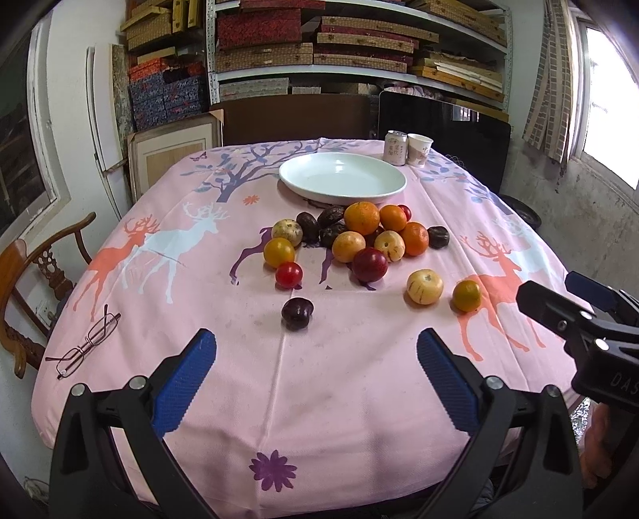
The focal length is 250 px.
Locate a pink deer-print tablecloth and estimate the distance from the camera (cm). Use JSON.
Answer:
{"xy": [224, 359], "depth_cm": 20.7}

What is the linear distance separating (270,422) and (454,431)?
153 millimetres

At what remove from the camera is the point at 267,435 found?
154 mm

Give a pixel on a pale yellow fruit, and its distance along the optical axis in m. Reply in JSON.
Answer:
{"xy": [424, 286], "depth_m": 0.243}

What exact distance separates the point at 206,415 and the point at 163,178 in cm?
60.8

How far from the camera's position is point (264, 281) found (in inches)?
11.35

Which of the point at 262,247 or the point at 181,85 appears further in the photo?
the point at 181,85

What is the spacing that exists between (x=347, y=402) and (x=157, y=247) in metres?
0.335

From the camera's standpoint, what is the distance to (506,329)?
0.219 metres

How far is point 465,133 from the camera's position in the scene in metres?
1.137

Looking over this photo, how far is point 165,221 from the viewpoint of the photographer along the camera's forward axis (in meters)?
0.376

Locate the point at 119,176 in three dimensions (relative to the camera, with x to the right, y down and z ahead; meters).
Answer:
(-1.238, -0.548, 1.108)

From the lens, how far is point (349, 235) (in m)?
0.291

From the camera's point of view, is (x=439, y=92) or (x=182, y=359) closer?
(x=182, y=359)

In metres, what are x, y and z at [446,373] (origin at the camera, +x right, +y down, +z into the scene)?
(0.051, 0.043, 0.079)

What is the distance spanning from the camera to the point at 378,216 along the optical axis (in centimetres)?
30.3

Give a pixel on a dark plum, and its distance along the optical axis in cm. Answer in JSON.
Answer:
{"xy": [296, 313], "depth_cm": 23.0}

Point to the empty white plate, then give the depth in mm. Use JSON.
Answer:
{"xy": [342, 178], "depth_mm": 507}

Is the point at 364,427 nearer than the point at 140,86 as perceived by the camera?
Yes

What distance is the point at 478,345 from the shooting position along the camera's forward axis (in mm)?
209

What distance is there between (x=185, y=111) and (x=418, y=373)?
5.421 feet

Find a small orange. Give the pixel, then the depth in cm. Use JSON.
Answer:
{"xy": [466, 295], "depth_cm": 23.7}
